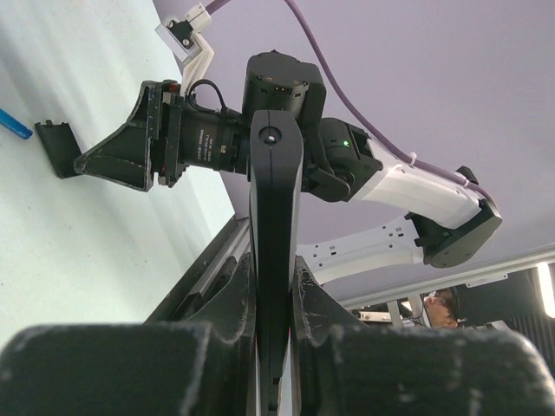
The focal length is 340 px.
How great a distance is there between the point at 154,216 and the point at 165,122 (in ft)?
0.663

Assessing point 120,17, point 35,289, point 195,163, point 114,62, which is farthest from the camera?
point 120,17

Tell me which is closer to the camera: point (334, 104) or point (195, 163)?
point (195, 163)

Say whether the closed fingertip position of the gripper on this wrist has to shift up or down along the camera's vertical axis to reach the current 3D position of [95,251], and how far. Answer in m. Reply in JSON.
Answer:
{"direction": "down", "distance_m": 0.025}

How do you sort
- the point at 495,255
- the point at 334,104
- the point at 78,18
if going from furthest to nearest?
the point at 495,255
the point at 334,104
the point at 78,18

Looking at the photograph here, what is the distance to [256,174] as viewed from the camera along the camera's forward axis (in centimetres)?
8.2

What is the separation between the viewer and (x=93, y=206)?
36.7 cm

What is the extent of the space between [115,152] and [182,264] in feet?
0.777

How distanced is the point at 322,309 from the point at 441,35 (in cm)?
79.5

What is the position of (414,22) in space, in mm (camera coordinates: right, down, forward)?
(277, -391, 697)

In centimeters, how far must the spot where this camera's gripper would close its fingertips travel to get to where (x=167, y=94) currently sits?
21.1

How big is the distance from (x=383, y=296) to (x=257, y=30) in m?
0.733

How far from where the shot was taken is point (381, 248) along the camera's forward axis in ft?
1.656

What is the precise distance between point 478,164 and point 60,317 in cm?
83.3

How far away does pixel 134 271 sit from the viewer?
402mm

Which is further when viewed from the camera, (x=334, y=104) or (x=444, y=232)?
(x=334, y=104)

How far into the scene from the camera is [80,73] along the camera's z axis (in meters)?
0.405

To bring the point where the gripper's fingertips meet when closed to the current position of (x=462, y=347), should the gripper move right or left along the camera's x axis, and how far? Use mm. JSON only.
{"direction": "right", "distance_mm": 20}

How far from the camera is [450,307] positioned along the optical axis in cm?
104.3

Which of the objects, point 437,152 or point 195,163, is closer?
point 195,163

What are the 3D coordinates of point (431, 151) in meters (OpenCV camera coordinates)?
(0.348, -0.138, 0.777)

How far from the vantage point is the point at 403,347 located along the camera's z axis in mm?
33

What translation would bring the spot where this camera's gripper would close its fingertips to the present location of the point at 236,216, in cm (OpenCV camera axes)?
(-11.3, -0.4, 72.7)

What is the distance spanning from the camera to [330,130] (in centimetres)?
35.6

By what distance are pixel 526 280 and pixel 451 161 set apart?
447 millimetres

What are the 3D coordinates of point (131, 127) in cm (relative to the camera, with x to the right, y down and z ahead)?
(-13.7, -7.6, 31.0)

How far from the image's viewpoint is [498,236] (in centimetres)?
82.6
